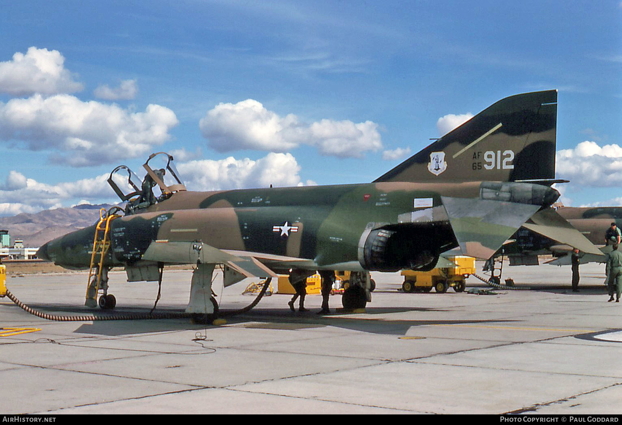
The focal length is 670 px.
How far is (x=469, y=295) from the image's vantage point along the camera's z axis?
24.2 meters

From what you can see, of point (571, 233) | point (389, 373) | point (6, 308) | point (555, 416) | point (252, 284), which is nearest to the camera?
point (555, 416)

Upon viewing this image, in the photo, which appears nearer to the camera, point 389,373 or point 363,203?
point 389,373

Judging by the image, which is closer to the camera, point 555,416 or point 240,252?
point 555,416

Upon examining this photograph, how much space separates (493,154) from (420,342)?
16.3 feet

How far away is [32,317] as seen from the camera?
1662cm

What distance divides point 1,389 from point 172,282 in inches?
1185

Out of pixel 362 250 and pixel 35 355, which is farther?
pixel 362 250

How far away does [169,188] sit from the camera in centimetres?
1827

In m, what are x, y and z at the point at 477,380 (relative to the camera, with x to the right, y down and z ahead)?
(1.89, 1.90, 7.63)

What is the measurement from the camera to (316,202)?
15.3 m

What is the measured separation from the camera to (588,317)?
50.9ft

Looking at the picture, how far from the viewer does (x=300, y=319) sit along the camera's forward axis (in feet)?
51.1

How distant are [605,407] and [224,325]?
9.55 meters

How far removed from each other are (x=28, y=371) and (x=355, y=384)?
417 cm

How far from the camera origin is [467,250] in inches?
452

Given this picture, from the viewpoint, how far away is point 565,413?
5.86m

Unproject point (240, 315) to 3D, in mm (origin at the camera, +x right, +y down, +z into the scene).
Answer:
(-1792, 2594, 17016)

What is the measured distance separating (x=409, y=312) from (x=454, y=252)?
192cm

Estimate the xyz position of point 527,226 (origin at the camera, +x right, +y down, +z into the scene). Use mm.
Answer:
(4252, 275, 13203)

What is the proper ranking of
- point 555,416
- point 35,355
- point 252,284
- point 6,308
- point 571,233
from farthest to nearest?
point 252,284, point 6,308, point 571,233, point 35,355, point 555,416

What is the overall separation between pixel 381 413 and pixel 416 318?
9.91m

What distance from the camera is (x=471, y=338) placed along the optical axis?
11.7m
